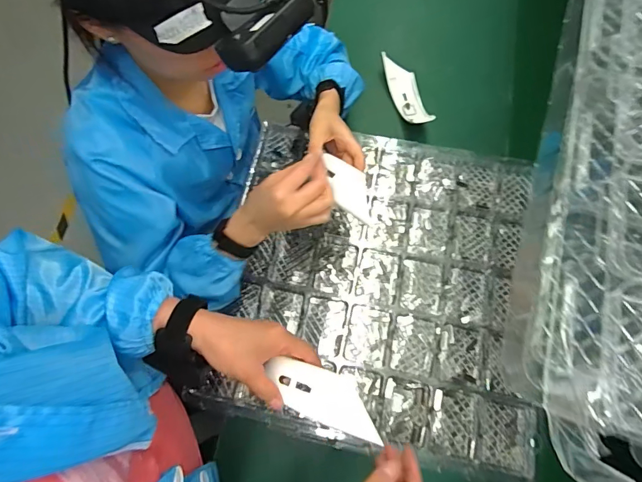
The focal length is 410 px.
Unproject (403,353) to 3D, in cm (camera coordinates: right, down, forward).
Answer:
(12.8, 17.4, 65.2)

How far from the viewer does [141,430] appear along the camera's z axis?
31.6cm

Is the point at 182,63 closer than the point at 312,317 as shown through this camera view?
Yes

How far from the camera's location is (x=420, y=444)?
1.974ft

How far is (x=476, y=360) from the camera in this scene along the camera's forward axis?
639 mm

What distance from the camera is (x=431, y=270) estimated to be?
2.253 ft

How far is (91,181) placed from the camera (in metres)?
0.496

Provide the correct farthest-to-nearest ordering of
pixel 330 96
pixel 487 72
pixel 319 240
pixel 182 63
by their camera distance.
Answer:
1. pixel 487 72
2. pixel 319 240
3. pixel 330 96
4. pixel 182 63

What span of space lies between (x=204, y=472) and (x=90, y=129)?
414mm

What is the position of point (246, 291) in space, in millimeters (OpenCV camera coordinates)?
(-122, 81, 676)

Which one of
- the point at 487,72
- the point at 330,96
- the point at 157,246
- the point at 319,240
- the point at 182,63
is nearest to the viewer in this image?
the point at 182,63

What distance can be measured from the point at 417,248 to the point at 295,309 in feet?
0.745

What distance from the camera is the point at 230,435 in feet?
2.238

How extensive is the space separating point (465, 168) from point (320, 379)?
47.4 centimetres

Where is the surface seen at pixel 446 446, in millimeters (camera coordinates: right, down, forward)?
(178, 291, 607)

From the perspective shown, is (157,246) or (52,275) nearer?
(52,275)

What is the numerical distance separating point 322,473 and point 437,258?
0.385 meters

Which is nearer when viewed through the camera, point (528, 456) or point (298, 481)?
point (528, 456)

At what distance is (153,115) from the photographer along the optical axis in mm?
532

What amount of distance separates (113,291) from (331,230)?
389mm

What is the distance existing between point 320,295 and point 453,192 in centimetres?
29.4

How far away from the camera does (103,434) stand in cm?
26.6

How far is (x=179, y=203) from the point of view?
585 mm
